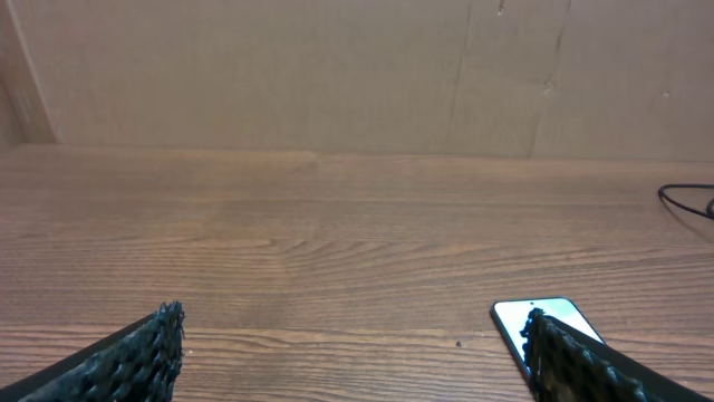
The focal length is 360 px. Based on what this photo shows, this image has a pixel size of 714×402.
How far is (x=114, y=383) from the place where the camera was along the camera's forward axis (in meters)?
0.072

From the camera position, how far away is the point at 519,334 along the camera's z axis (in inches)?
11.43

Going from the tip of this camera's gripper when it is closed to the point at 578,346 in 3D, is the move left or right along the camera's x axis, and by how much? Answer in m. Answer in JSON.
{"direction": "right", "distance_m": 0.048}

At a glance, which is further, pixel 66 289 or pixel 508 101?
pixel 508 101

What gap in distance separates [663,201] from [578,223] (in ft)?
0.542

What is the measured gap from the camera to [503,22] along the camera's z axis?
0.529 meters

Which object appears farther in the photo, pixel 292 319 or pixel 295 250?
pixel 295 250

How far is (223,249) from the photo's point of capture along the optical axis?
1.260 ft

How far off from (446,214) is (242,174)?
300 millimetres

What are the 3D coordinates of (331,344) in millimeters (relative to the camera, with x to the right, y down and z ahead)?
(-21, 112, 285)

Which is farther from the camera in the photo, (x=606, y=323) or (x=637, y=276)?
(x=637, y=276)

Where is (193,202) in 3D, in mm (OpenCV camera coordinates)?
(-212, 1, 464)

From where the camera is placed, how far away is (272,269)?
1.176 feet

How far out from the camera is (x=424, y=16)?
0.524m

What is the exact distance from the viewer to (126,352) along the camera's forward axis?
7.5 centimetres

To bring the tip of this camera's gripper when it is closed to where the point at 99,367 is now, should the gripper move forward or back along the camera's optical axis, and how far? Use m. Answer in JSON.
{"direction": "back", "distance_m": 0.028}

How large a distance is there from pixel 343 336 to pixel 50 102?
0.626 meters

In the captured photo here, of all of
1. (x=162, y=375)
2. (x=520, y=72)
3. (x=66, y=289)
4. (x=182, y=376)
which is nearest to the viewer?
(x=162, y=375)

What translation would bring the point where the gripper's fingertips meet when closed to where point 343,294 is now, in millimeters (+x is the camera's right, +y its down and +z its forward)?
(-13, 51, 237)

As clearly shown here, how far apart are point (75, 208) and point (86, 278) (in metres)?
0.156

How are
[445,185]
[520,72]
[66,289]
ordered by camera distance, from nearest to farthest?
[66,289] < [445,185] < [520,72]

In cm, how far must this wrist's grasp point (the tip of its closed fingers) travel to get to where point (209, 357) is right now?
22.4

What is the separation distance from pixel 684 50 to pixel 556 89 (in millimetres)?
190

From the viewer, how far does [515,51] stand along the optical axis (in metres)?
0.548

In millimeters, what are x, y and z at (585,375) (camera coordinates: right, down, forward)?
(47, 36, 75)

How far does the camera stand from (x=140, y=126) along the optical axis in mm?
601

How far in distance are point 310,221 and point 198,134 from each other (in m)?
0.307
